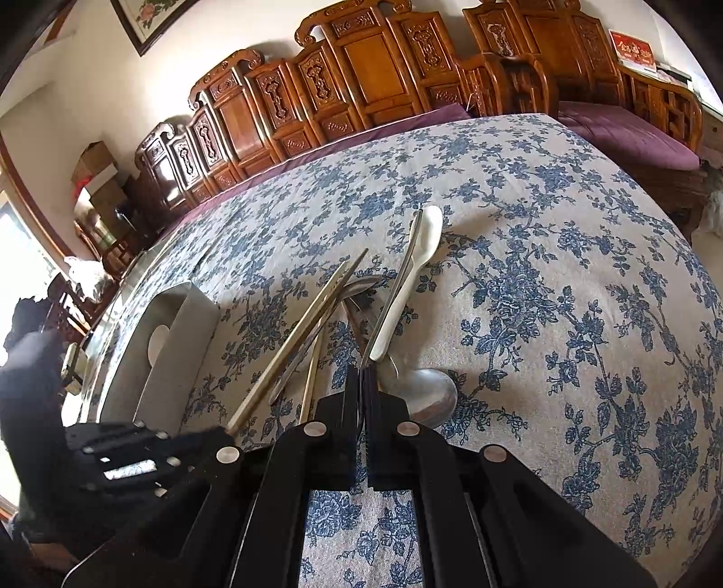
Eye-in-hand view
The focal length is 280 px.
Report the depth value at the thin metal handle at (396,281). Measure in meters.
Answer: about 0.227 meters
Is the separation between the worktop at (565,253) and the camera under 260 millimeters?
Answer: yes
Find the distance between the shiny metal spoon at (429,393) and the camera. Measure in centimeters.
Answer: about 15.4 centimeters
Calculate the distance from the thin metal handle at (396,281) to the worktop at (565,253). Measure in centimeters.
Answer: about 14.8 centimeters
